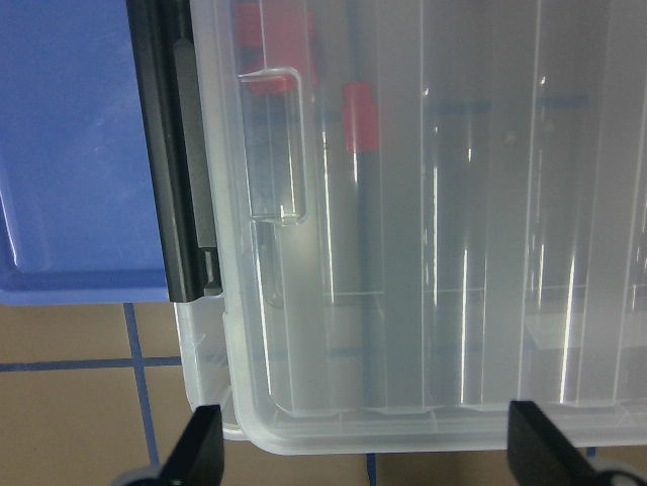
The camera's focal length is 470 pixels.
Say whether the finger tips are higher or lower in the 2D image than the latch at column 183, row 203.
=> lower
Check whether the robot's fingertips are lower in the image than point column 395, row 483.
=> no
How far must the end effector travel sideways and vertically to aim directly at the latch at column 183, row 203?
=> left by 9.5 cm / up by 6.9 cm
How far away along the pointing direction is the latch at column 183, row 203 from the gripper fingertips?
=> 11.5 cm
